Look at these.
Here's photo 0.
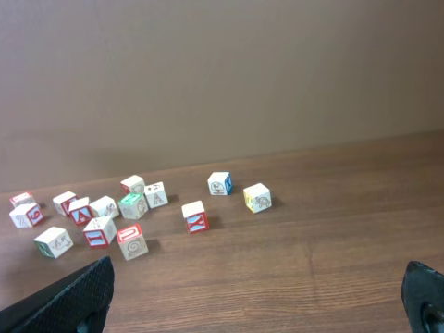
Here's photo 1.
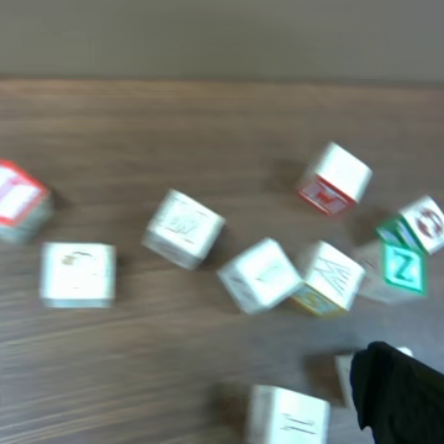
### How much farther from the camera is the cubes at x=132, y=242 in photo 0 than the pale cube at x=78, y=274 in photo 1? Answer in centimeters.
17.9 cm

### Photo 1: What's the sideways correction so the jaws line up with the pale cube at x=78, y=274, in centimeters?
left by 5.4 cm

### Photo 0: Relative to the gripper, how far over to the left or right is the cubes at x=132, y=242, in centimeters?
left by 16.5 cm

